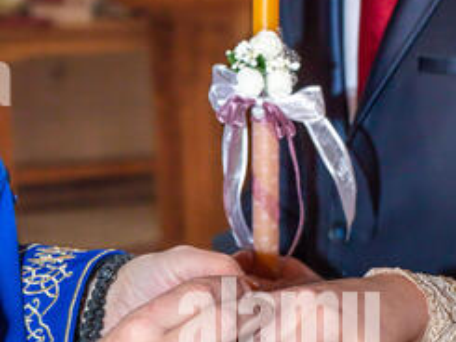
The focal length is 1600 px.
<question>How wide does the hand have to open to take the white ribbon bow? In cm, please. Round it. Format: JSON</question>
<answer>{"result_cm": 10}</answer>
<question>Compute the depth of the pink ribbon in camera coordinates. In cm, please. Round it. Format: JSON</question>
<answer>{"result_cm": 100}</answer>
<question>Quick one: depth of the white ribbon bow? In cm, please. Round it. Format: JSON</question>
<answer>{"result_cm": 99}</answer>
